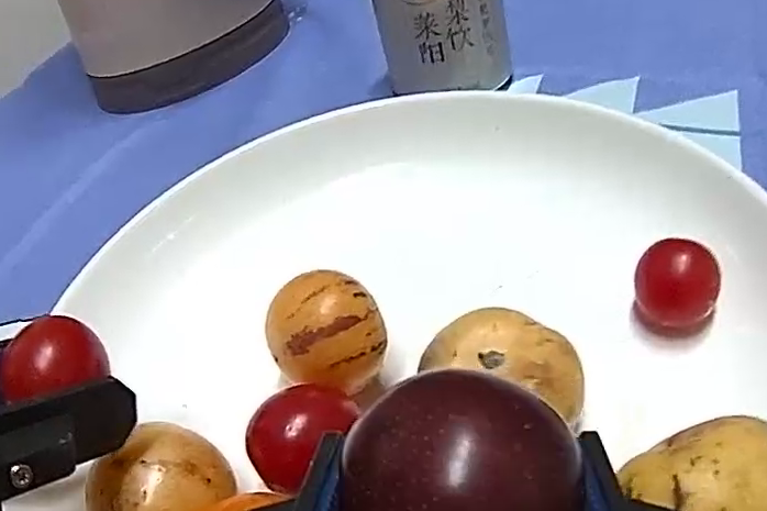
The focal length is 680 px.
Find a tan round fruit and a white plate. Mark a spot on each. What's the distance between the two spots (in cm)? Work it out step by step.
Tan round fruit: at (501, 342), depth ~ 17.3 cm
White plate: at (453, 203), depth ~ 26.0 cm
Offset across the image ~ 4.8 cm
Depth offset = 26.0 - 17.3 = 8.7 cm
Distance = sqrt(offset across the image**2 + depth offset**2) = sqrt(4.8**2 + 8.7**2) = 9.9 cm
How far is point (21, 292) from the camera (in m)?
0.288
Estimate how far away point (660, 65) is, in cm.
33.6
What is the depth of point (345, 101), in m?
0.357
